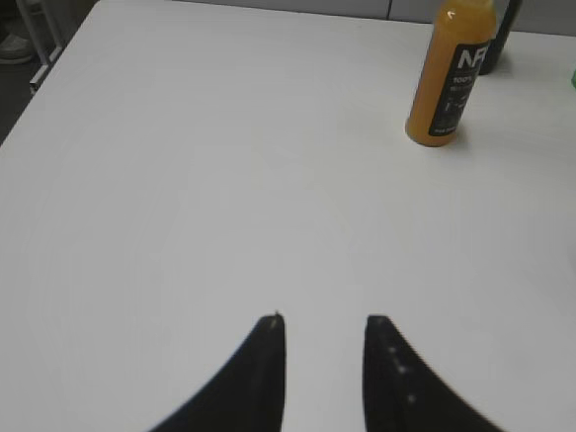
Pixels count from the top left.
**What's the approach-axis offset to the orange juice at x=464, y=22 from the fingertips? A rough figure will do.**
12 inches forward.

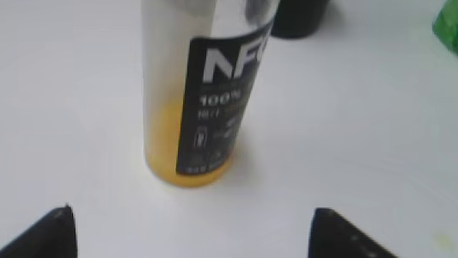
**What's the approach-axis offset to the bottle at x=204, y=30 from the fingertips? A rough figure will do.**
2 inches forward.

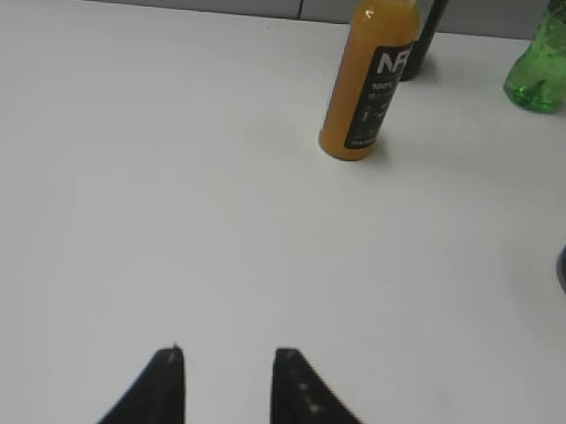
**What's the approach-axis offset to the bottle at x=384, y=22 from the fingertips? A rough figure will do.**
12 inches forward.

